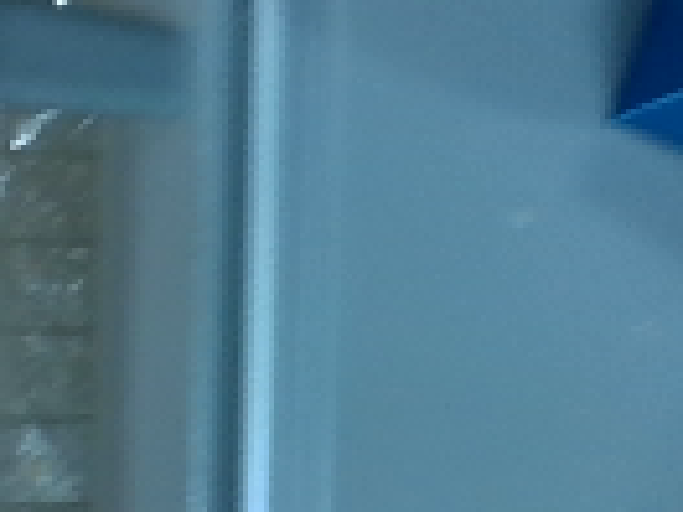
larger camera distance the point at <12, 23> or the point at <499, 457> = point at <499, 457>
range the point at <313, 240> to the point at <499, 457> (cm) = 4.4
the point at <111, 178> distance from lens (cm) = 22.3
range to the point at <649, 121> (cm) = 23.0
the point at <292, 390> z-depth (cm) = 21.6
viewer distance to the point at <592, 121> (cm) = 23.6
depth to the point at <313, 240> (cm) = 21.7
